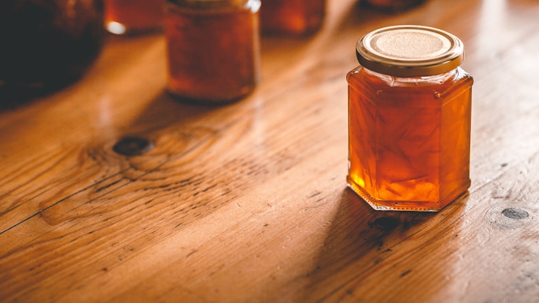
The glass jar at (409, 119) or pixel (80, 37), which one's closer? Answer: glass jar at (409, 119)
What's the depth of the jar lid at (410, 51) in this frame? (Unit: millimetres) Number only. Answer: 815
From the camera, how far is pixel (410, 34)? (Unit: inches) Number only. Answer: 33.0
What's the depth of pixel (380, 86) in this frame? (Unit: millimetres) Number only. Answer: 811
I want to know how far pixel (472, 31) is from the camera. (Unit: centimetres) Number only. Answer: 105.7
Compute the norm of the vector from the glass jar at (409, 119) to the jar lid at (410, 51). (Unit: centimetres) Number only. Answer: 4.1
